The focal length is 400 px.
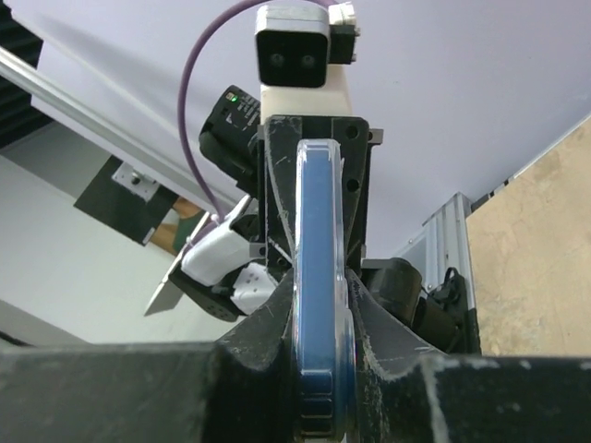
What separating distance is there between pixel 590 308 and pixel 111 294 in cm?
277.0

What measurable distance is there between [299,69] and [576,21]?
0.472 metres

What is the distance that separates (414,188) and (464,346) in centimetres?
34.4

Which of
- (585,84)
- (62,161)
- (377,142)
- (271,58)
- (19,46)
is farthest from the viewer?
(62,161)

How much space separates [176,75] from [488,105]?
22.47 inches

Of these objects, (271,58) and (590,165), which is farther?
(590,165)

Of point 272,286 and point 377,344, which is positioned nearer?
point 377,344

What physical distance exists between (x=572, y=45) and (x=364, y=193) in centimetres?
46.8

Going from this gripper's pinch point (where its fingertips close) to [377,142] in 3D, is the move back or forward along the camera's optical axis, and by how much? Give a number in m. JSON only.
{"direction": "forward", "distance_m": 0.109}

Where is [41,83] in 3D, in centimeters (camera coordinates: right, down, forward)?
(-45.8, -24.9, 75.9)

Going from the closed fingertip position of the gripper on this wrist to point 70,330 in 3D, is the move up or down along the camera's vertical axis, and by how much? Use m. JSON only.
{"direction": "down", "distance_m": 0.617}

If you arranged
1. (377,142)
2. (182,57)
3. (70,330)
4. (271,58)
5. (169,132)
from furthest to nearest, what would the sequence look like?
(70,330), (169,132), (182,57), (377,142), (271,58)

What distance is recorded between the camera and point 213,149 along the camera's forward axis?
0.336 metres

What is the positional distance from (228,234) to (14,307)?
251.9 cm

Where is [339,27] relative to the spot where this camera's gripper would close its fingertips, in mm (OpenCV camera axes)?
(15, -138, 79)

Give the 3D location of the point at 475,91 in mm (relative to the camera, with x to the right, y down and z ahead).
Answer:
(273, -198, 590)

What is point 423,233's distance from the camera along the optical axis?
746mm

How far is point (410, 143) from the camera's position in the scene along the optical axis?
68.0cm

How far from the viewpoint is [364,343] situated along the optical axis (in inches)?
3.36

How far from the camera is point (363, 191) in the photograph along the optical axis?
255 mm

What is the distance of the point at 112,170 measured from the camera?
1.205m

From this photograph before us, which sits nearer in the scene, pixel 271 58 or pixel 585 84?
pixel 271 58

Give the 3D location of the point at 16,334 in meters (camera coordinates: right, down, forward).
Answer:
(-1.692, 0.689, 2.545)

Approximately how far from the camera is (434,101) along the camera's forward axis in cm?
62.2

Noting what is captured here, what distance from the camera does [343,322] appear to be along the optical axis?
0.287 feet

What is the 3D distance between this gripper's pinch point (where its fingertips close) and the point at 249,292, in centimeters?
42.9

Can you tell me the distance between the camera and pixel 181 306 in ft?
9.277
